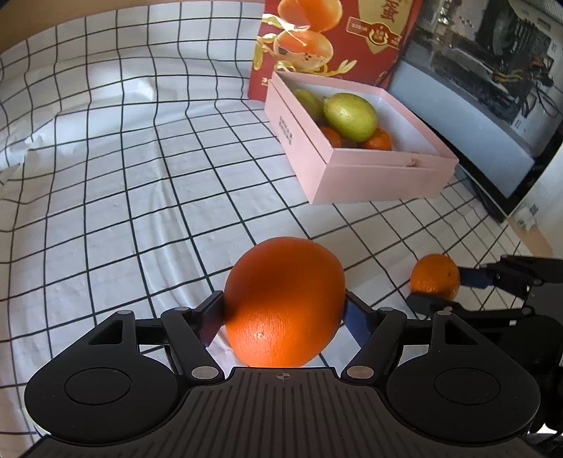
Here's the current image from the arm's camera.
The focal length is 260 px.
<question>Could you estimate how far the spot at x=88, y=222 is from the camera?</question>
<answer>The depth is 19.4 centimetres.</answer>
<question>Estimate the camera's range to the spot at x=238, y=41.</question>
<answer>Somewhere near 33.6 centimetres.</answer>
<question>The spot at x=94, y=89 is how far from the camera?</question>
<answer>About 23.4 centimetres.</answer>
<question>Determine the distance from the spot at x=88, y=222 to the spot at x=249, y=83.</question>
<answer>31.4 centimetres</answer>
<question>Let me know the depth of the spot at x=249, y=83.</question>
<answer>The camera is 37.0 centimetres from the spot at x=249, y=83.</answer>
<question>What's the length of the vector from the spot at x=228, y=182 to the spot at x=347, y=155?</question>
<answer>approx 11.7 centimetres</answer>
